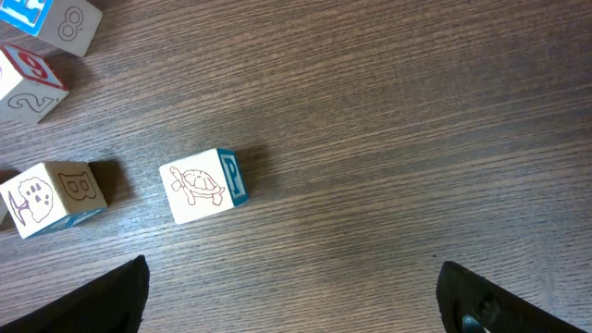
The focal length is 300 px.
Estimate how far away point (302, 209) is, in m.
0.168
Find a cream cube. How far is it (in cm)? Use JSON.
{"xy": [62, 21], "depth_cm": 15.8}
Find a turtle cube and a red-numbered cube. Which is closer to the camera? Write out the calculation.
Turtle cube: pixel (202, 177), depth ≈ 14.2 cm
Red-numbered cube: pixel (33, 89), depth ≈ 16.2 cm
Compare the depths: 14.2 < 16.2
Closer to the camera: turtle cube
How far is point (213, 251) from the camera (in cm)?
17.3
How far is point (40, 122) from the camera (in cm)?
18.2
